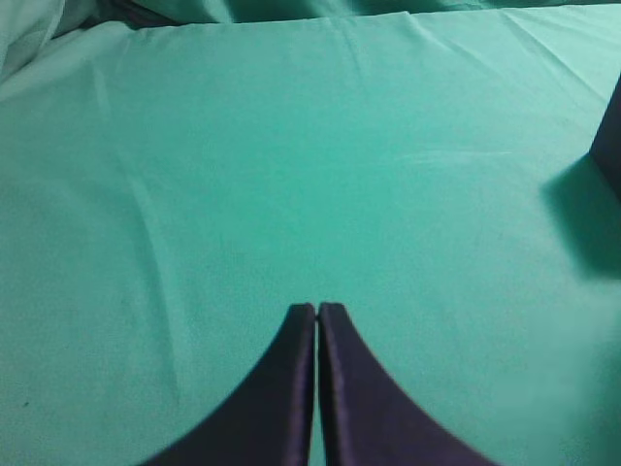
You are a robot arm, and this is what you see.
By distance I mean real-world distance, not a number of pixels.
If I drew a straight line from the spot at pixel column 119, row 165 to the spot at pixel column 564, row 153, how long would it be?
Close to 36cm.
If I drew a straight line from the spot at pixel column 270, row 433 to the spot at pixel column 469, row 100, how long would it be?
Close to 44cm.
If I drew a straight line from the spot at pixel column 597, row 430 to the spot at pixel column 517, row 168, how long would it be?
Close to 21cm.
What's the camera's distance to the spot at pixel column 564, row 153?
39cm.
What is the depth value of the spot at pixel column 119, row 165?
Estimated at 40cm.
Distance to the spot at pixel column 195, row 374 exceeds distance to the spot at pixel column 270, row 433 by how much?
Roughly 19cm.
Out of the spot at pixel column 517, row 168 and the spot at pixel column 597, row 430, which is closer in?
That would be the spot at pixel column 597, row 430.
Report the depth value at the spot at pixel column 469, row 100.
It's about 45cm away.
